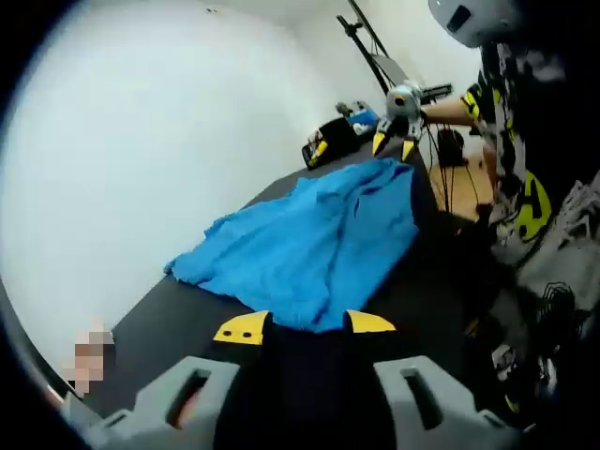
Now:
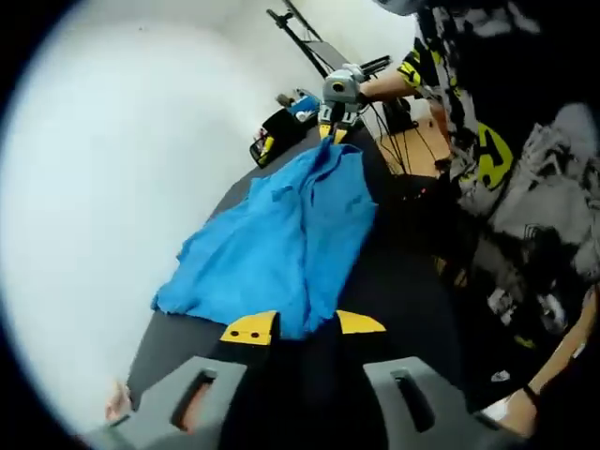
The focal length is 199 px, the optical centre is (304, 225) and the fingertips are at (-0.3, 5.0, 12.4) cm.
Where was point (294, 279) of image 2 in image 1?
[319, 279]
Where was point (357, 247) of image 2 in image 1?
[390, 264]
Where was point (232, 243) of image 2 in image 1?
[264, 231]
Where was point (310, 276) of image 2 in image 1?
[336, 279]
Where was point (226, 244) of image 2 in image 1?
[257, 231]
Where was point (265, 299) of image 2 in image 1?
[285, 290]
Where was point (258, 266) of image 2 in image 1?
[285, 258]
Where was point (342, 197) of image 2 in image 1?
[386, 213]
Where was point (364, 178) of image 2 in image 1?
[410, 200]
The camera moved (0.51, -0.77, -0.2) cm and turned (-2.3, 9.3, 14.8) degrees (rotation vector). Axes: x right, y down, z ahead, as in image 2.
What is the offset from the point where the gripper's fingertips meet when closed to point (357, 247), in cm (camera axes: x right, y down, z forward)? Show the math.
Same point in image 1: (390, 264)
Lens distortion: small
Corrected for the turn = (390, 264) rotated by (2.3, -9.3, -14.8) degrees = (359, 236)
Shift in y = 236 - 247 = -11 px
Pixels from centre = 236 - 225 = 11 px
Depth = (focal length * move down - pixels from centre * move ahead) / shift = (199 * (-0.77) - 11 * (-0.2)) / (-11) = (-153.23 - (-2.2)) / (-11) = -151.03 / (-11) = 13.7 cm
Right of the camera ~ 3.8 cm
Down from the camera ~ 1.6 cm
From the fingertips = (right, down, depth) - fingertips = (3.8, 1.6, 13.7) - (-0.3, 5.0, 12.4) = (4.1, -3.4, 1.3) cm
Between the fingers? no
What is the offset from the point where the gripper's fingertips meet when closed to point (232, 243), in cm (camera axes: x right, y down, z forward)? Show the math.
Same point in image 1: (264, 231)
Lens distortion: small
Corrected for the turn = (264, 231) rotated by (2.3, -9.3, -14.8) degrees = (231, 238)
Shift in y = 238 - 243 = -5 px, too small to triangulate
Depth by eye ~ 25.8 cm
Right of the camera ~ -9.9 cm
Down from the camera ~ 2.4 cm
From the fingertips = (right, down, depth) - fingertips = (-9.9, 2.4, 25.8) - (-0.3, 5.0, 12.4) = (-9.6, -2.6, 13.4) cm
Between the fingers? no
